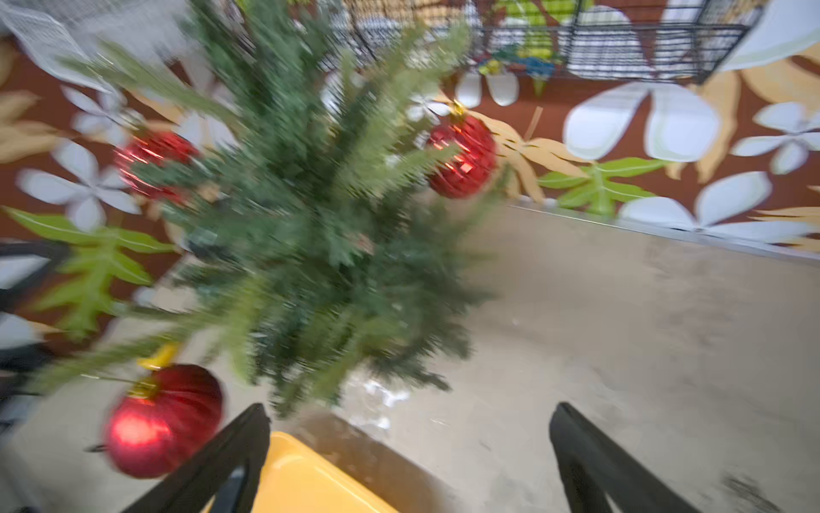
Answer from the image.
Getting the TCP in line with the yellow tray seen at <302, 479> takes 13.4 cm to the left and 30.5 cm down.
The camera depth at the yellow tray seen at <302, 479> is 35.8 cm.
